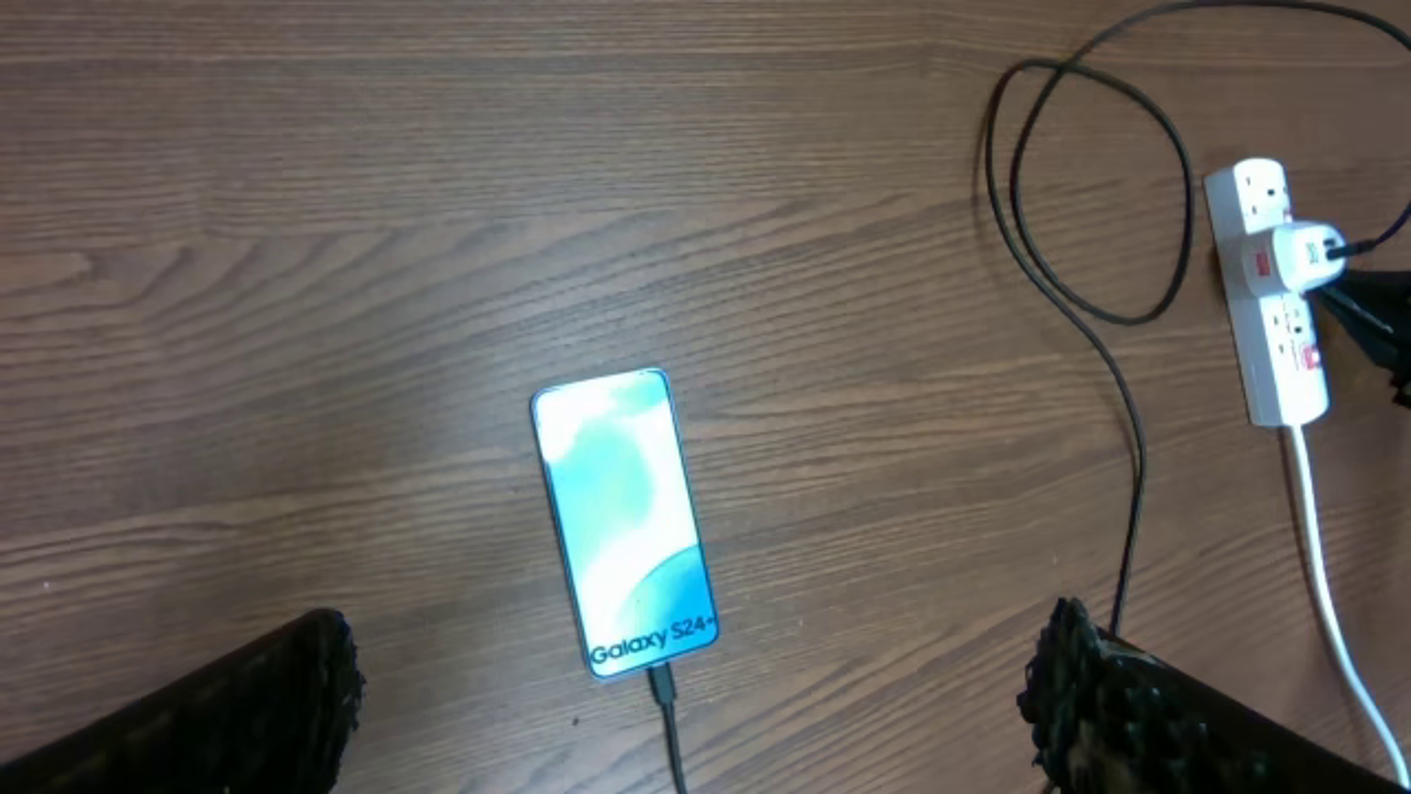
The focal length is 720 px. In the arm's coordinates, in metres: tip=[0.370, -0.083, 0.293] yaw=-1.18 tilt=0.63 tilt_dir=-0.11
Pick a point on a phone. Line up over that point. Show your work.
Phone: pixel (605, 417)
Where the gripper would land: (514, 507)
Gap right in the picture ≈ 0.046 m
Gap up in the picture ≈ 0.048 m
Picture right, in the arm's axes = (cos(yaw), sin(yaw)) = (cos(-1.18), sin(-1.18)) = (0.381, -0.925)
Picture up, in the arm's axes = (-sin(yaw), cos(yaw)) = (0.925, 0.381)
Move = gap right · picture right + gap up · picture up = 0.046 · (0.381, -0.925) + 0.048 · (0.925, 0.381) = (0.062, -0.024) m
Target = tip + move = (0.370, -0.083) + (0.062, -0.024) = (0.432, -0.107) m
Length of the move = √(0.062² + (-0.024)²) = 0.066 m
Lined up before moving (within 0.02 m)? 0.066 ≥ 0.02, so no
